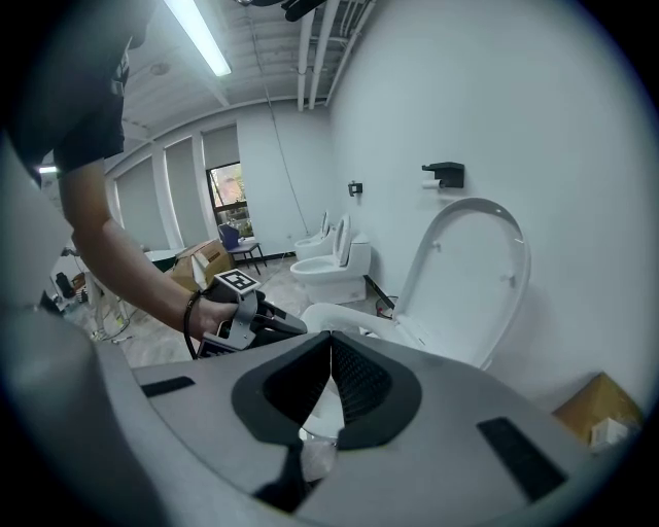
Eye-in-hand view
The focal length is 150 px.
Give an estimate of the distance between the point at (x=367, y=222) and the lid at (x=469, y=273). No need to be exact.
about 130 cm
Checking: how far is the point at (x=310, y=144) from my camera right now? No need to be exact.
about 228 cm
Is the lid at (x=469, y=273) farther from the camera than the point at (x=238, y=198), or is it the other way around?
the point at (x=238, y=198)
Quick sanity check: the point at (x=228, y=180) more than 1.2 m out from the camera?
yep
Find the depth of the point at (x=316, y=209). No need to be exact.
about 268 cm
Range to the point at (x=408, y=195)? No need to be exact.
about 91 cm
